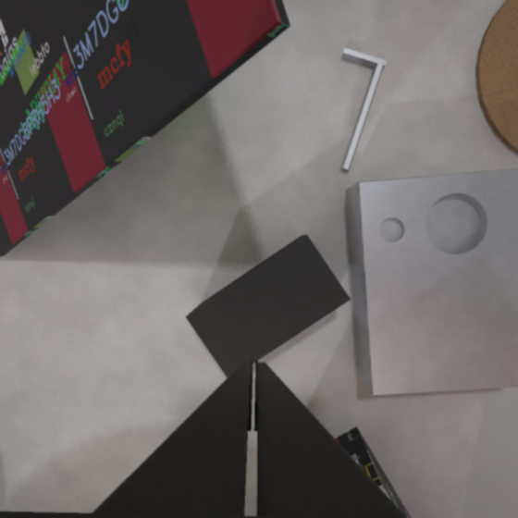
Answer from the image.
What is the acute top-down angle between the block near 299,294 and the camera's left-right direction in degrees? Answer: 34
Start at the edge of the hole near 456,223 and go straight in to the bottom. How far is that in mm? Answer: 6
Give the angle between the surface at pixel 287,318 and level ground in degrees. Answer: 0
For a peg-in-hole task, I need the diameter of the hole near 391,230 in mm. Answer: 12
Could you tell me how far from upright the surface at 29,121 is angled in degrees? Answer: 52
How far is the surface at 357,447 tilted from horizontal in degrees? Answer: 90
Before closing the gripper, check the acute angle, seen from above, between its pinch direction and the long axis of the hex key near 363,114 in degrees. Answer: 74
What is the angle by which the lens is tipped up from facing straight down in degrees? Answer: 4
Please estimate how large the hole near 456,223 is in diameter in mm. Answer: 28
